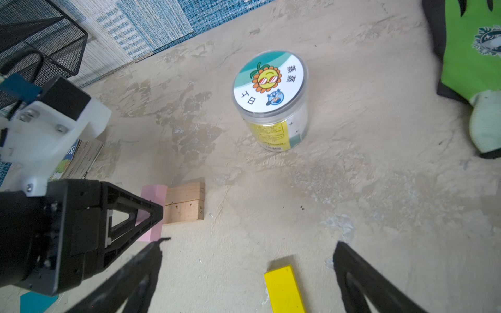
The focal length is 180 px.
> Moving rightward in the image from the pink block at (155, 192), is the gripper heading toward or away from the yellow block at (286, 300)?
Toward
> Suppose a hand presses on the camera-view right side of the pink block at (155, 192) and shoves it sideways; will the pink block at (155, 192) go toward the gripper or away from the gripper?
Away from the gripper
